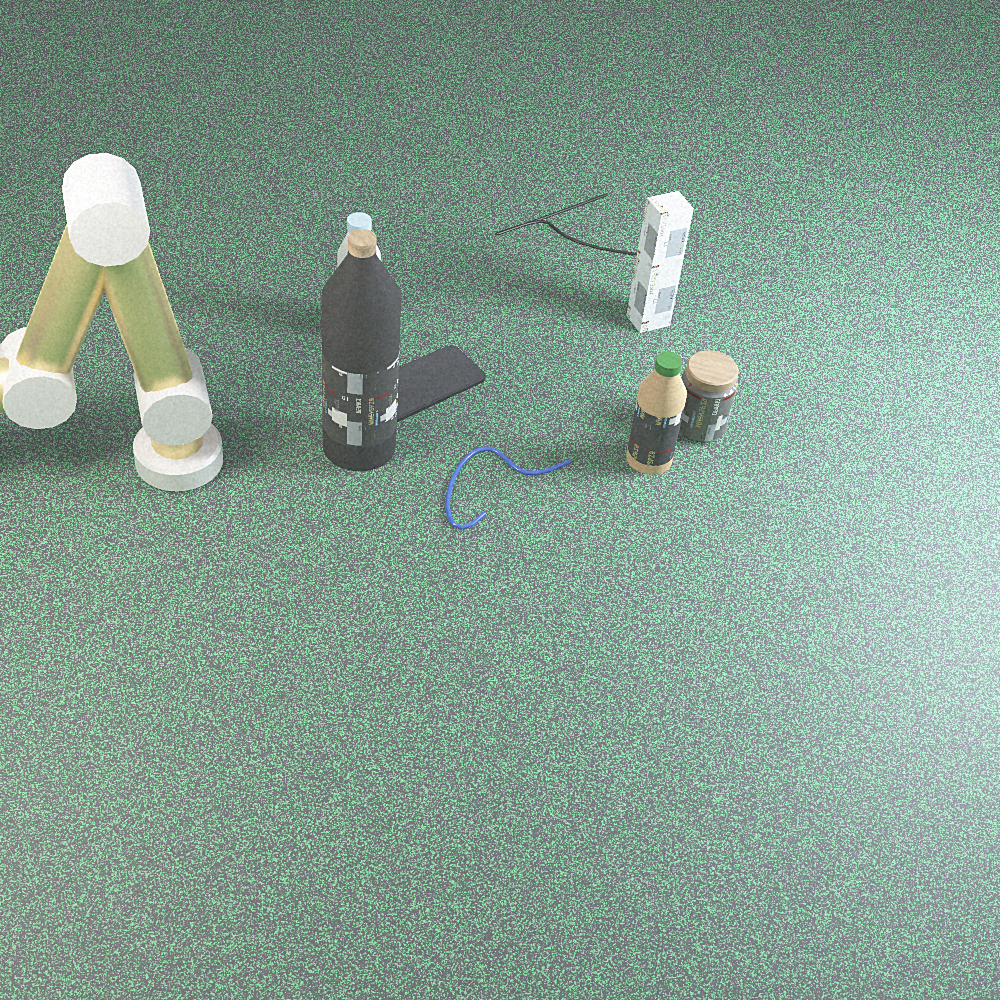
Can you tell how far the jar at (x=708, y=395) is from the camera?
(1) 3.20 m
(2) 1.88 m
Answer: 2
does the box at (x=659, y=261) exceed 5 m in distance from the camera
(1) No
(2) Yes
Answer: 1
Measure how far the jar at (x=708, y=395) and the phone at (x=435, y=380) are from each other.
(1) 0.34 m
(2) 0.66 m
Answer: 1
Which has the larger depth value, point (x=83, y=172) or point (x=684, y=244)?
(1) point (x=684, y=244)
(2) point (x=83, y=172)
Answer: 1
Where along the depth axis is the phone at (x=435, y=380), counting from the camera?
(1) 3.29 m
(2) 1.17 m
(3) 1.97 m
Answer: 3
